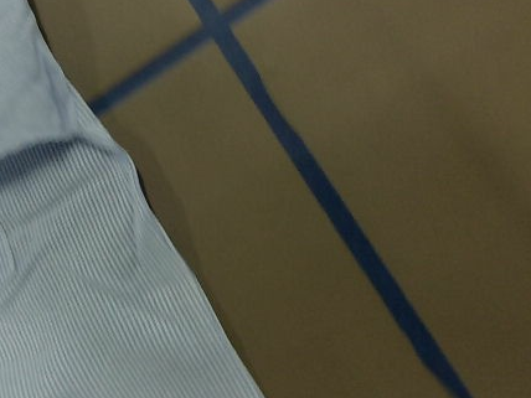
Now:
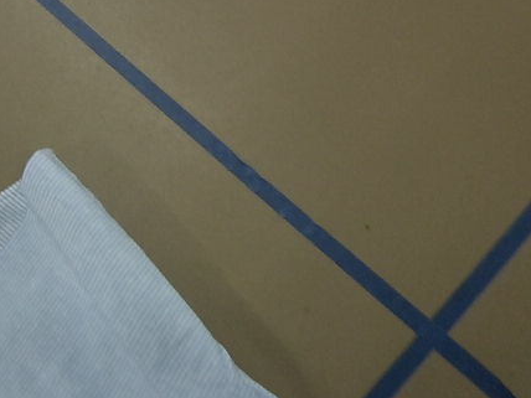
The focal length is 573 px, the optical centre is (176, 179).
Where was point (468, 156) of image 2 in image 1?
out of view
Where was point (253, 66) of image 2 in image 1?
out of view
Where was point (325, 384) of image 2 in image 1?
[108, 52]
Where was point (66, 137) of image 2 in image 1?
out of view
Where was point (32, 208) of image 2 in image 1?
out of view
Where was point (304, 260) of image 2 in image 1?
out of view
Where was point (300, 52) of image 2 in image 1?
out of view
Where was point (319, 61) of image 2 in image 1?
out of view
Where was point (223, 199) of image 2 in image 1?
out of view
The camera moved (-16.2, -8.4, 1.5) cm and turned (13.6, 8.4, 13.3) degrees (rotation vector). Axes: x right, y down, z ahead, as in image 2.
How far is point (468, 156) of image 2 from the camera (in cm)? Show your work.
Match in image 1: out of view, so can't triangulate
Depth ≈ 30.7 cm
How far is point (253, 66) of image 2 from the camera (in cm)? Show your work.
Match in image 1: out of view, so can't triangulate
Depth ≈ 34.4 cm
